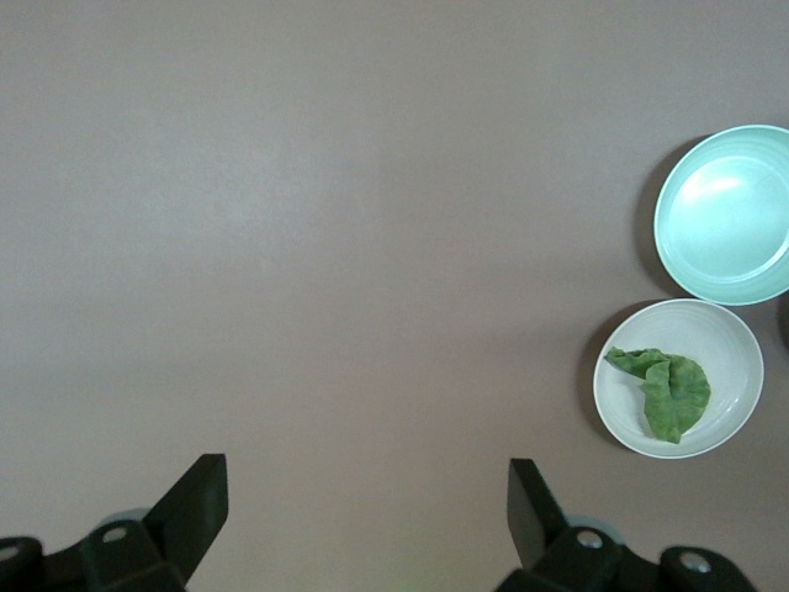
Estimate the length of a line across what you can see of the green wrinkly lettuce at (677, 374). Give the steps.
Real size ≈ 6.8 cm
Edge pixels: (645, 395), (696, 363)
Size in the image = √((696 − 645)² + (395 − 363)²) = 60 px
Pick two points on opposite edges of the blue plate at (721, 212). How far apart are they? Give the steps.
Real size ≈ 19.1 cm
Edge pixels: (721, 132), (721, 304)
Size in the image = 304 − 132 = 172 px
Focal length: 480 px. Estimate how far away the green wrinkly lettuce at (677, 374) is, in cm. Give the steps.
Distance from the camera = focal length × real size / size in the image = 480 × 6.8 / 60 = 54.4 cm
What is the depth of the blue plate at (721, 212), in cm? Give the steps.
Distance from the camera = focal length × real size / size in the image = 480 × 19.1 / 172 = 53.3 cm
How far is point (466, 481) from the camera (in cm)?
61.3
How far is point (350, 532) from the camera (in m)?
0.628
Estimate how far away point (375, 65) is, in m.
0.534
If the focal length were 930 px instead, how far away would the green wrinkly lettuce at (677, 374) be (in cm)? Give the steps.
Distance from the camera = focal length × real size / size in the image = 930 × 6.8 / 60 = 105.4 cm
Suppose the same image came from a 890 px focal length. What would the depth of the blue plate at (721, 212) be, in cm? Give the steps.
Distance from the camera = focal length × real size / size in the image = 890 × 19.1 / 172 = 98.8 cm
